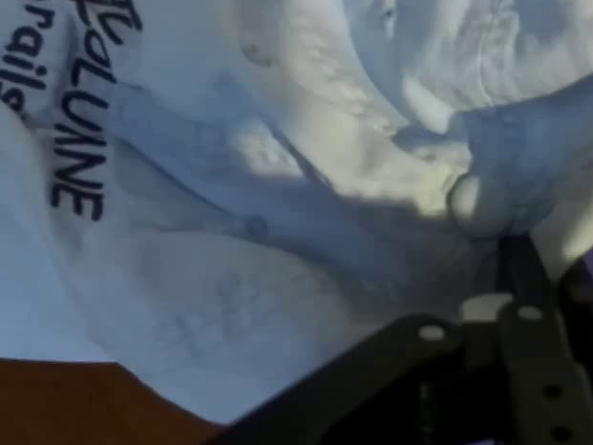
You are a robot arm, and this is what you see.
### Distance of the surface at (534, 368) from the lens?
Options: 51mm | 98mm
98mm

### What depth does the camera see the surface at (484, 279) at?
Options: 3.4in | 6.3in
6.3in

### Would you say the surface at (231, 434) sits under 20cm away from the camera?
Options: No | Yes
Yes

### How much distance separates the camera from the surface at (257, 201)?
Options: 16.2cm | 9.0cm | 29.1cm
16.2cm

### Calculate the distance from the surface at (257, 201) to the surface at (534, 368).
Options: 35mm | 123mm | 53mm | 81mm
81mm

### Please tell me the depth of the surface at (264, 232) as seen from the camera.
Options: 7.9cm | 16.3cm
16.3cm

